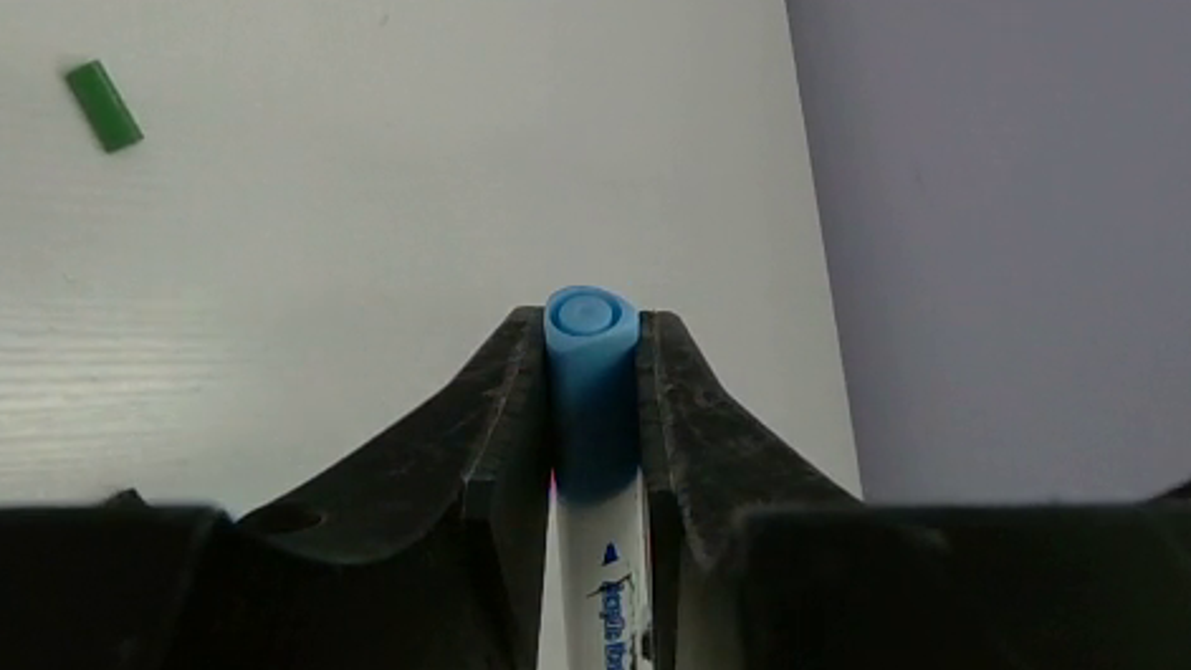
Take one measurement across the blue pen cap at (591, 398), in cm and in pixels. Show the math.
True size ≈ 3.0 cm
Endpoints: (591, 289), (591, 501)
Size in the image = 501 - 289 = 212 px
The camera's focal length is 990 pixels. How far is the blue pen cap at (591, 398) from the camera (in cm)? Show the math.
Distance = focal length · true size / size in the image = 990 · 3.0 / 212 = 14.0 cm
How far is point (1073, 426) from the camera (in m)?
0.73
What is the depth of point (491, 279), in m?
0.48
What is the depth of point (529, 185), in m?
0.52
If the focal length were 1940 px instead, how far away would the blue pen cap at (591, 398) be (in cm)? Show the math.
Distance = focal length · true size / size in the image = 1940 · 3.0 / 212 = 27.5 cm
